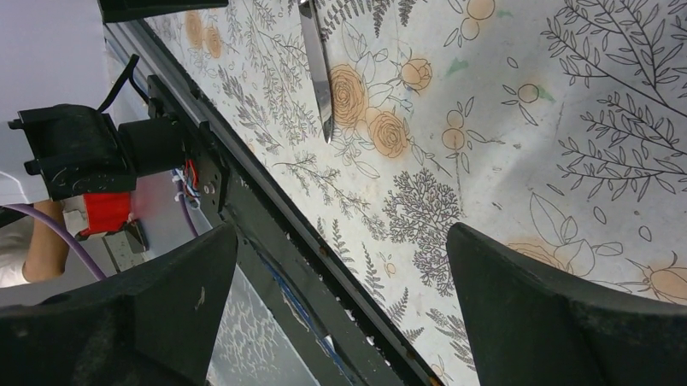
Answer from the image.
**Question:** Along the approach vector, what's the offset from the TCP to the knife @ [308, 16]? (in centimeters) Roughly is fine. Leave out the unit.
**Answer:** 15

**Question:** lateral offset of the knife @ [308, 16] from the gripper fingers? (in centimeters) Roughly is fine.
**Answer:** 2 left

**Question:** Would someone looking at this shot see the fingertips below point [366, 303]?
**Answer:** no

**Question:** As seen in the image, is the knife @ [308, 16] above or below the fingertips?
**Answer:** above

